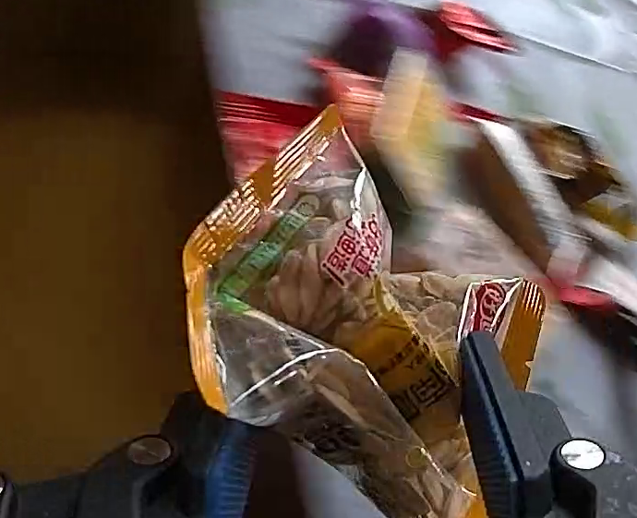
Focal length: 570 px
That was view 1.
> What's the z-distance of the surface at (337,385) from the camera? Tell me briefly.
Roughly 9.9 cm.
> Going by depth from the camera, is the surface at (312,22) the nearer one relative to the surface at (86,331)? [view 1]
No.
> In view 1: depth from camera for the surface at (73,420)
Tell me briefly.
Estimated at 17.4 cm.
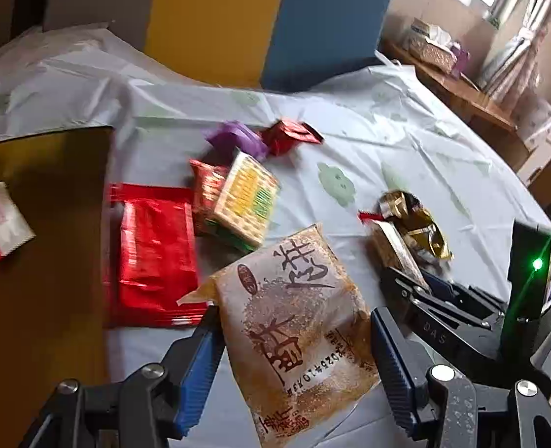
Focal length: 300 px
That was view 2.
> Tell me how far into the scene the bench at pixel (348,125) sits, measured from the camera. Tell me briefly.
Depth: 43.6 cm.
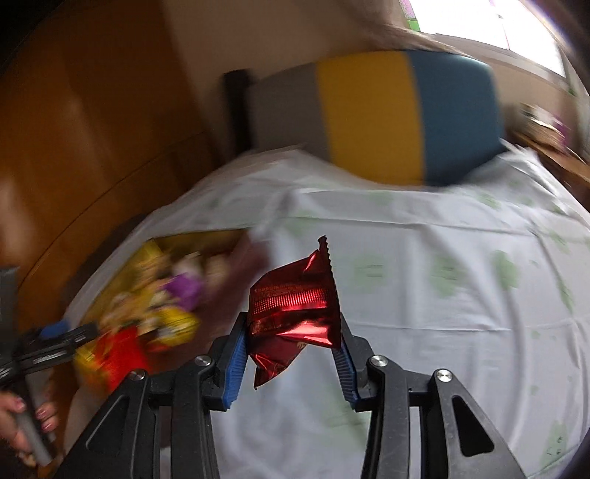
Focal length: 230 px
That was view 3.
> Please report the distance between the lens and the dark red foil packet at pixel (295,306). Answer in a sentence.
The depth is 9.8 cm.
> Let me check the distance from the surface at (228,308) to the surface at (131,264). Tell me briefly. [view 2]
Roughly 11.4 cm in a straight line.
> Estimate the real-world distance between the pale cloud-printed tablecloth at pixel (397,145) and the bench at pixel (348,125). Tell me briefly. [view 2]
Just about 8.8 cm.
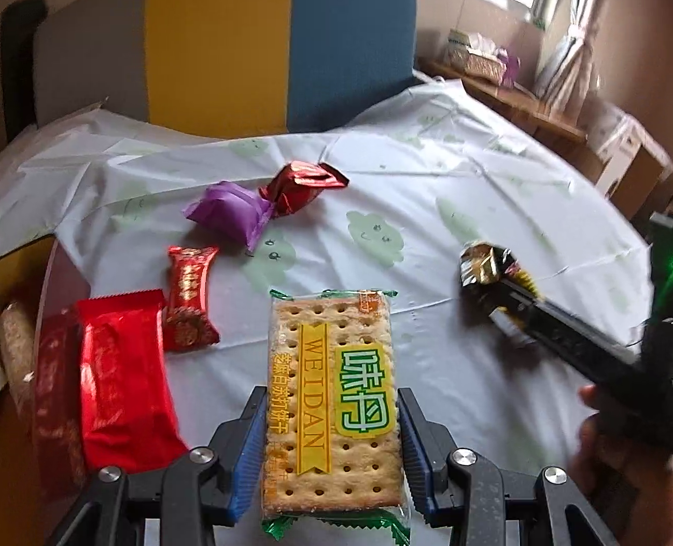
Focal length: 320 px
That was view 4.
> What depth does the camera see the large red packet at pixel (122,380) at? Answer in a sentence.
The depth is 13.1 cm.
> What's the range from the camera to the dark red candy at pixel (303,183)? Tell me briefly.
Estimated at 25.2 cm.
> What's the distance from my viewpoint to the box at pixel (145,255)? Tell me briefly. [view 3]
39.0 cm from the camera.
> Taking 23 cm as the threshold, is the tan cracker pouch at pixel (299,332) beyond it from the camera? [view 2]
No.
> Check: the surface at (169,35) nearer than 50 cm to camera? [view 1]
Yes.
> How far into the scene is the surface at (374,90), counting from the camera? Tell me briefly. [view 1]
Depth: 28.5 cm.
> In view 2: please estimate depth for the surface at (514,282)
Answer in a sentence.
I'd estimate 13.3 cm.
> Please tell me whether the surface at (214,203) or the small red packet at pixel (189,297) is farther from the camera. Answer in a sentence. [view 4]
The surface at (214,203) is deeper.
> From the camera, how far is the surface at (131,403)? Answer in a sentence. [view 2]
I'd say 6.1 cm.
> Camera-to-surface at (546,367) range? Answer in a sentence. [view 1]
That's 25.7 cm.
